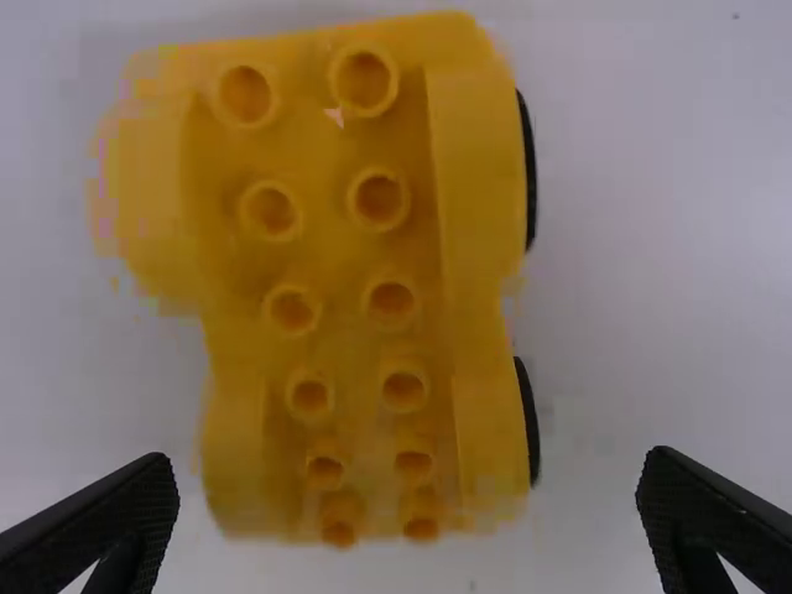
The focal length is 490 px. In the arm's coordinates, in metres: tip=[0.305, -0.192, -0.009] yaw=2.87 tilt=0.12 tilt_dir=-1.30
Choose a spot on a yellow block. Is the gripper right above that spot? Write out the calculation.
Yellow block: at (312, 191)
Where the gripper would land: (409, 477)
Error right in the image ≈ -0.014 m
Error up in the image ≈ 0.056 m
Image right, in the arm's axes = (cos(yaw), sin(yaw)) = (cos(2.87), sin(2.87)) = (-0.963, 0.268)
Image up, in the arm's axes = (-sin(yaw), cos(yaw)) = (-0.268, -0.963)
Move = error right × image right + error up × image up = -0.014 × (-0.963, 0.268) + 0.056 × (-0.268, -0.963) = (-0.002, -0.058) m
Target = tip + move = (0.305, -0.192) + (-0.002, -0.058) = (0.303, -0.250) m
Distance to move = √((-0.002)² + (-0.058)²) = 0.058 m
Lined up (within 0.02 m)? 0.058 ≥ 0.02, so no
